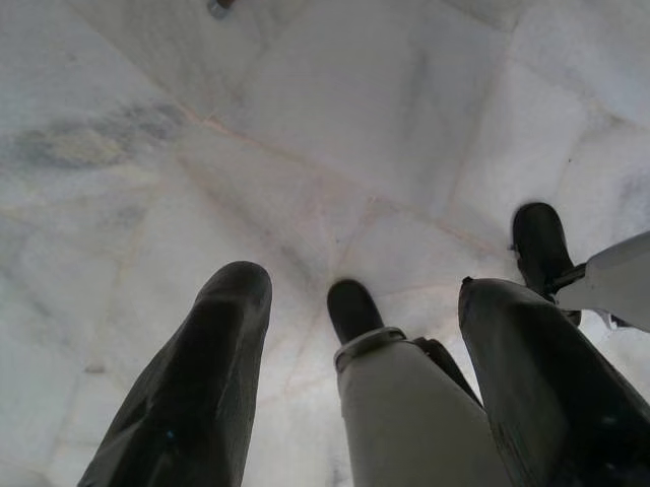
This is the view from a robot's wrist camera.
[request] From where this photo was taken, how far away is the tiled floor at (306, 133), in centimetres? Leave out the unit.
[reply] 61.3
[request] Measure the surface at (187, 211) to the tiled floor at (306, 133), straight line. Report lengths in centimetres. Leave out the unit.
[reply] 21.7
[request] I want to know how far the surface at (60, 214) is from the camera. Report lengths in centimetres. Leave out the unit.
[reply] 63.4
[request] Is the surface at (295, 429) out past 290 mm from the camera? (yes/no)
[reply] Yes
